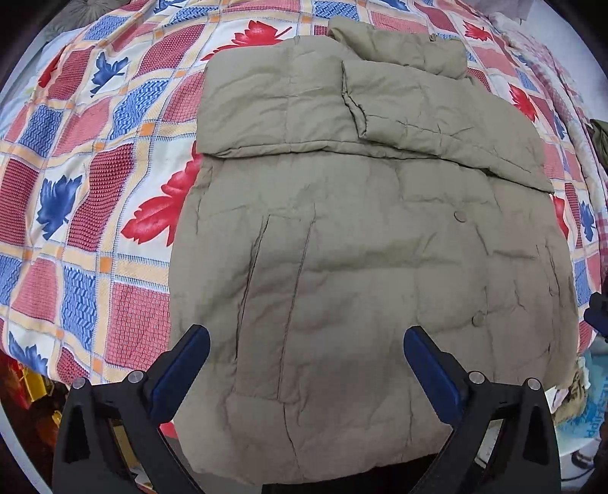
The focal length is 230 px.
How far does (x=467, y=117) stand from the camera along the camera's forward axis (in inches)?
8.04

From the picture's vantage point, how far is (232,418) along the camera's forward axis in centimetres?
15.3

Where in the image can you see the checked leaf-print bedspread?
(94, 171)

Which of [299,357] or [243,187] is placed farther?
[243,187]

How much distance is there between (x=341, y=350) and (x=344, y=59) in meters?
0.323

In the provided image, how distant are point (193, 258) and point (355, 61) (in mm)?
293

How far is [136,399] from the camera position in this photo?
4.8 cm

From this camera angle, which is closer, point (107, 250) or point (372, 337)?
point (372, 337)

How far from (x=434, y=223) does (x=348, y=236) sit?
0.284ft

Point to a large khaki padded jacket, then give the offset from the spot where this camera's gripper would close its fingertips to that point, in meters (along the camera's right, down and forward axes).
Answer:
[361, 258], offset (0.044, -0.036, 0.050)

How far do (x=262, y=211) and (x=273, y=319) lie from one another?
0.087 m

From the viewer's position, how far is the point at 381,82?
0.678ft

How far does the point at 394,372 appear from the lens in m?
0.161

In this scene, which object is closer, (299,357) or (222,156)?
(299,357)

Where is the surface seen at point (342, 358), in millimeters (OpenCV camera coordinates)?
(27, 73, 164)

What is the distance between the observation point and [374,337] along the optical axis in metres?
0.167

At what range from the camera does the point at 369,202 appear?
19.3cm

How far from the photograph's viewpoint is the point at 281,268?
0.179 meters

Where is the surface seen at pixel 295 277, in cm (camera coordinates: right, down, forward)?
(-0.8, 1.3, 17.8)
